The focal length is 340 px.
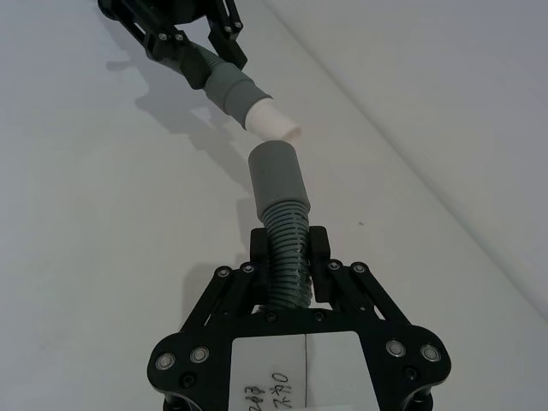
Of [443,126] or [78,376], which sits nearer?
[78,376]

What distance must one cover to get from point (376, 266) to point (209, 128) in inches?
9.45

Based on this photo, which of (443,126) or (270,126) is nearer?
(270,126)

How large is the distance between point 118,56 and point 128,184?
187mm

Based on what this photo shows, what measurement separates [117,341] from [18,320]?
0.071 metres

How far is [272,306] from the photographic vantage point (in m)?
0.152

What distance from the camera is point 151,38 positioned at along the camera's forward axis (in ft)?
0.645

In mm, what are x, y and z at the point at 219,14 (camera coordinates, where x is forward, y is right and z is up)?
(216, -35, 124)

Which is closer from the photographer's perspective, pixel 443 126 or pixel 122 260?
pixel 122 260

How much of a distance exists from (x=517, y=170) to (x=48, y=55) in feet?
1.834

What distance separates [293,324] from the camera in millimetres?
113

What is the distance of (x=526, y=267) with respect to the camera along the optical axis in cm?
40.5

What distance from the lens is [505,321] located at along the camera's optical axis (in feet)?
1.138

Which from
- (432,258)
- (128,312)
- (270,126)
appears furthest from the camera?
(432,258)

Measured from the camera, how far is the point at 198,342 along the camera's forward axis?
0.108 meters

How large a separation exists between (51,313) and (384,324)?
0.246m

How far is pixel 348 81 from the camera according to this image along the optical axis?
531 millimetres

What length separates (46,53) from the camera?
37.3 centimetres

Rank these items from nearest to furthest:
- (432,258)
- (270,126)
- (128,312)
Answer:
1. (270,126)
2. (128,312)
3. (432,258)

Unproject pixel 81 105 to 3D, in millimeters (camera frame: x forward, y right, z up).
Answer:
(356, -203, 107)

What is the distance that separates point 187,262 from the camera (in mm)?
293

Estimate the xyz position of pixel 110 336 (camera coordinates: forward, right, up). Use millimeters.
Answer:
(248, -120, -97)

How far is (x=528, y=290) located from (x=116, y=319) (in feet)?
1.447
